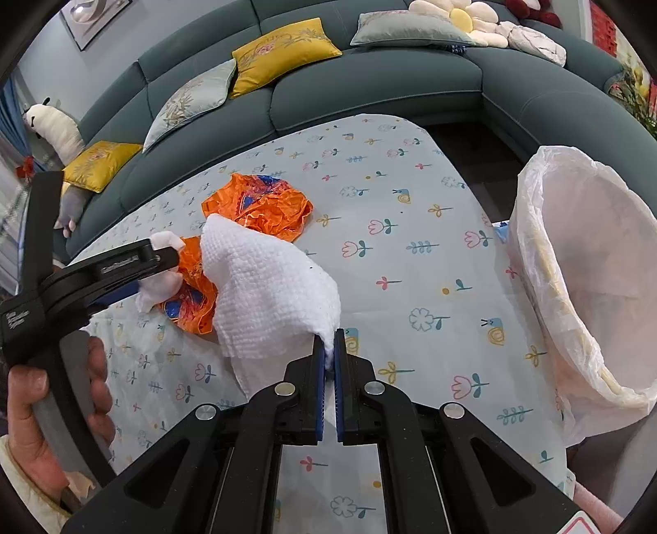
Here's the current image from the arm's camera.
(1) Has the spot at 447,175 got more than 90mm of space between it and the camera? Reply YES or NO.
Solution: YES.
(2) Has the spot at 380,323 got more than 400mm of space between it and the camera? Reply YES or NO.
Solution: NO.
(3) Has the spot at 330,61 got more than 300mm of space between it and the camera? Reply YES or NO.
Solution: YES.
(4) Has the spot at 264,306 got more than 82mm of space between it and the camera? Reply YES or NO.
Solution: YES.
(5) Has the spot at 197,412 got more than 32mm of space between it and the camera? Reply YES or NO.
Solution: YES.
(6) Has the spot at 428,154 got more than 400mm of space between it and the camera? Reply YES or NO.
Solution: NO.
